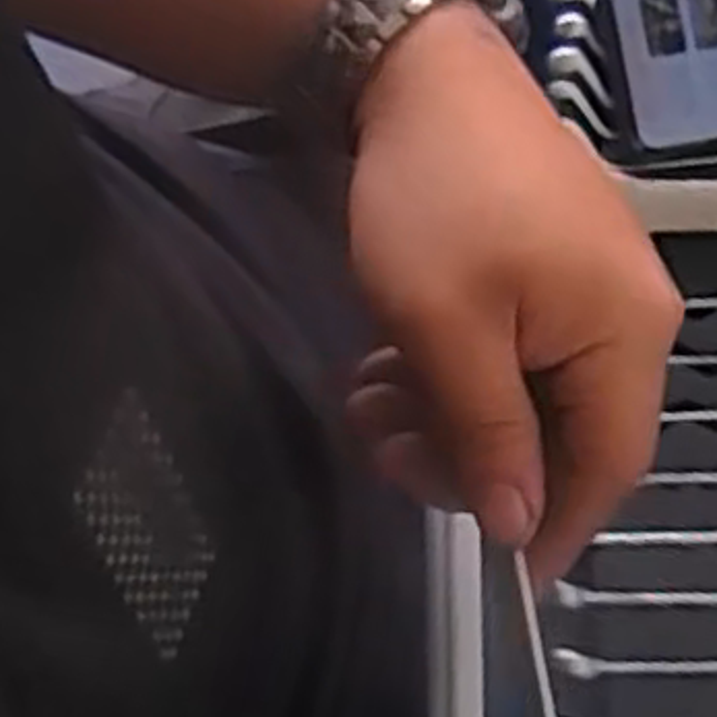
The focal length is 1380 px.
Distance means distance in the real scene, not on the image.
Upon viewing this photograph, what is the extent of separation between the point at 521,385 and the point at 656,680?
23.9 centimetres

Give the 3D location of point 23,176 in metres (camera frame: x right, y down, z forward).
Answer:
(-0.054, -0.030, 0.230)

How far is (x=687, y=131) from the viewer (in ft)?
1.847

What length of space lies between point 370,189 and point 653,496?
0.815 ft

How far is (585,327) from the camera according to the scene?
32.3 centimetres

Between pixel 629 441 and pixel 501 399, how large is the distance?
34mm

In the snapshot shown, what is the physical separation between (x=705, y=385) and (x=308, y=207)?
174 mm

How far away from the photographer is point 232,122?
543mm

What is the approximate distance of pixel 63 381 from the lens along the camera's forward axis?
24.0 cm

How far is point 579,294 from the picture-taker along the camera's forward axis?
32.0cm

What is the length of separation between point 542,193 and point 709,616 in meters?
0.262

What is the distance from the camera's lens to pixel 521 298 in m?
0.319

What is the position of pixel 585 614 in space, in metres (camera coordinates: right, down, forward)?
(0.088, 0.099, 0.527)

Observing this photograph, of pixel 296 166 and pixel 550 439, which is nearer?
pixel 550 439

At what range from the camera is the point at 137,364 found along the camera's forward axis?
0.883ft

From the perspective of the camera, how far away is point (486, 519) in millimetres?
336

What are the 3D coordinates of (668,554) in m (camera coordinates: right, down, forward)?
(0.122, 0.077, 0.533)

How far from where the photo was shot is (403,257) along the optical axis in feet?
1.077

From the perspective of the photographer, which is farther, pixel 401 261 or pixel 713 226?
pixel 713 226

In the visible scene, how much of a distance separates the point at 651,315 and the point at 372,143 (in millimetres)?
81
